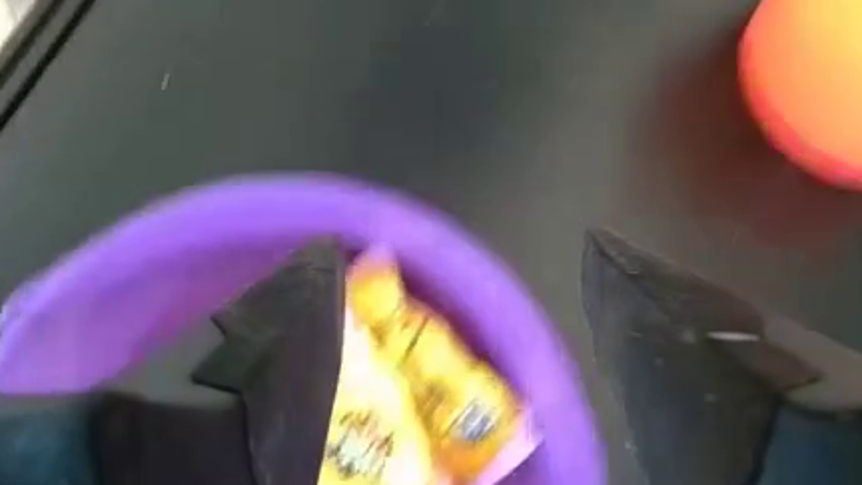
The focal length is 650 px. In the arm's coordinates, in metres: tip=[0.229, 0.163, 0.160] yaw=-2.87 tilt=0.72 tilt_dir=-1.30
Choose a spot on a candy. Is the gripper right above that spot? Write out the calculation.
Candy: pixel (402, 390)
Where the gripper would land: (437, 316)
Gap right in the picture ~ -0.009 m
Gap up in the picture ~ -0.018 m
Picture right, in the arm's axes = (cos(yaw), sin(yaw)) = (cos(-2.87), sin(-2.87)) = (-0.963, -0.268)
Picture up, in the arm's axes = (-sin(yaw), cos(yaw)) = (0.268, -0.963)
Move = gap right * picture right + gap up * picture up = -0.009 * (-0.963, -0.268) + (-0.018) * (0.268, -0.963) = (0.004, 0.020) m
Goal = tip + move = (0.229, 0.163) + (0.004, 0.020) = (0.233, 0.183) m
Distance to move = sqrt(0.004**2 + 0.020**2) = 0.02040 m
Lined up (within 0.02 m)? 0.02040 >= 0.02, so no
